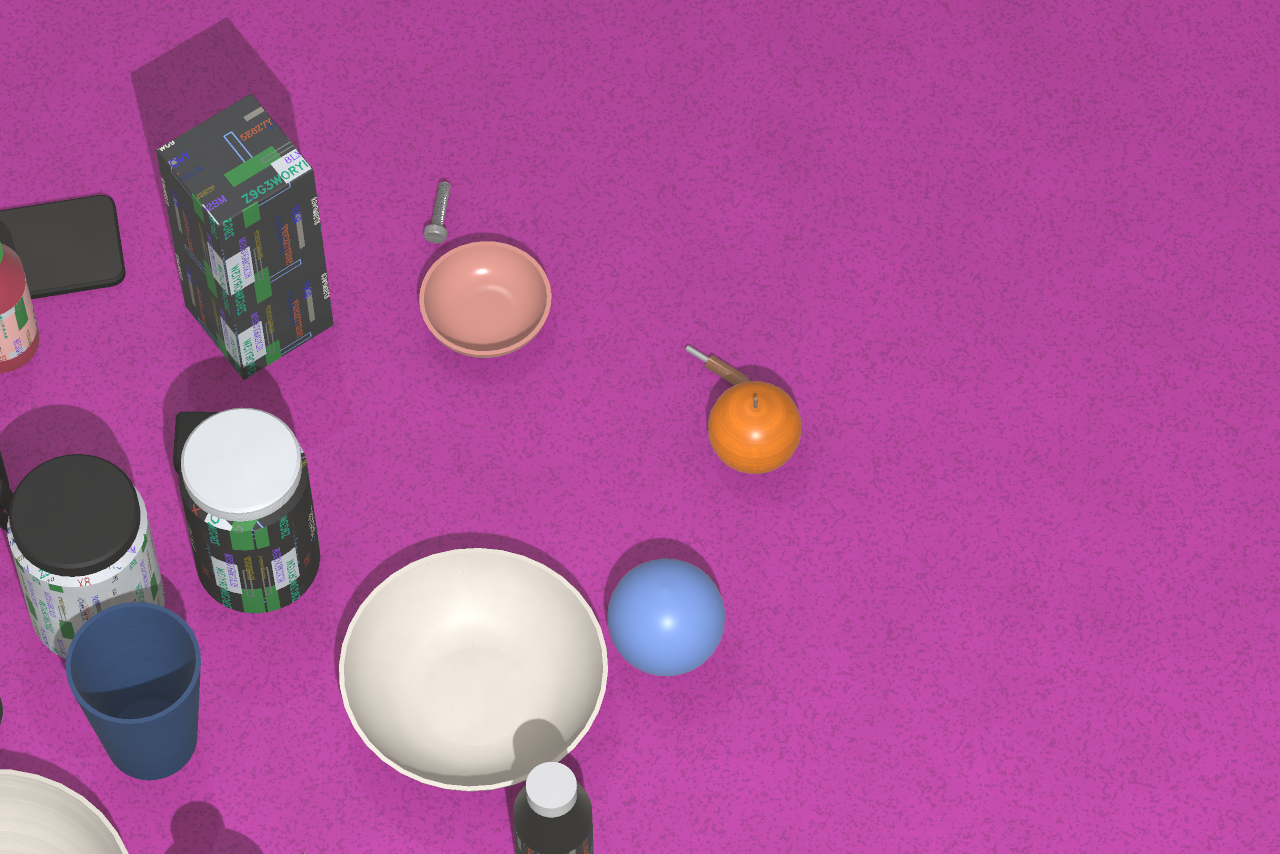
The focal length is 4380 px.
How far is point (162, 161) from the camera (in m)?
2.707
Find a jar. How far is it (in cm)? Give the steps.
Position in the image: (80, 545)
Edge pixels: (58, 457), (101, 610)
Size in the image = sqrt((101 - 58)^2 + (610 - 457)^2) = 159 px
True size: about 9.7 cm
Depth = focal length * true size / size in the image = 4380 * 9.7 / 159 = 267.2 cm
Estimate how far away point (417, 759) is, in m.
2.698
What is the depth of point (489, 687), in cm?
273.4
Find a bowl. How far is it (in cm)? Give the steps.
Position in the image: (473, 669)
Edge pixels: (358, 733), (587, 604)
Size in the image = sqrt((587 - 358)^2 + (733 - 604)^2) = 263 px
True size: about 16.4 cm
Depth = focal length * true size / size in the image = 4380 * 16.4 / 263 = 273.1 cm
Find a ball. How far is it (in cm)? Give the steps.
Position in the image: (666, 617)
Edge pixels: (607, 617), (724, 617)
Size in the image = 724 - 607 = 117 px
True size: about 7.2 cm
Depth = focal length * true size / size in the image = 4380 * 7.2 / 117 = 269.5 cm
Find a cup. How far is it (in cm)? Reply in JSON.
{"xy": [139, 686], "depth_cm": 271.7}
